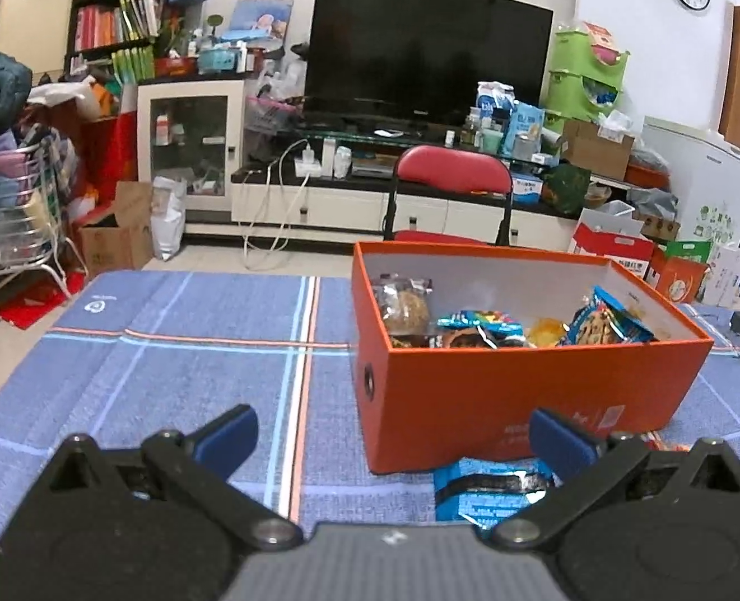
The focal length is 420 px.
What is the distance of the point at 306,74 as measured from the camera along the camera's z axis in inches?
60.98

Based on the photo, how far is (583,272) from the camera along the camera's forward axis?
39.8cm

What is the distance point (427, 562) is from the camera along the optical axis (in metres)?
0.050

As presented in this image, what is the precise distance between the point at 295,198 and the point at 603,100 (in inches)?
58.67

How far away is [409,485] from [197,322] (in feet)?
0.879

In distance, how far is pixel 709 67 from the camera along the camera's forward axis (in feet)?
5.237

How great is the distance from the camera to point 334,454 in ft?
0.904

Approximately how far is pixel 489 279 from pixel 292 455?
24.2cm

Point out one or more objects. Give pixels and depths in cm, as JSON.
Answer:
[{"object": "orange cardboard box", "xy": [525, 390], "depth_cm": 24.2}, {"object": "blue packet", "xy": [483, 488], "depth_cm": 22.9}, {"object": "red chair", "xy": [455, 172], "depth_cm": 101.5}, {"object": "blue checked tablecloth", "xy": [161, 362], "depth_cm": 33.9}]

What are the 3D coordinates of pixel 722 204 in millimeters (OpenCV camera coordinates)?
(1700, -486, 1452)

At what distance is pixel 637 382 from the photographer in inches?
10.08

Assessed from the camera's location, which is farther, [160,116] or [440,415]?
[160,116]

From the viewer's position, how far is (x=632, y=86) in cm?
172.0

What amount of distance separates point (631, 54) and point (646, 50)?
12.0 cm

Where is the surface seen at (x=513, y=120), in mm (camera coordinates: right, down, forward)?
(551, -711, 1461)

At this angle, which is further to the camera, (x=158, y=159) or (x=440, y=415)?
(x=158, y=159)

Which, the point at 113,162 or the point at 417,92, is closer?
the point at 113,162

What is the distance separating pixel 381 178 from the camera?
4.990 feet
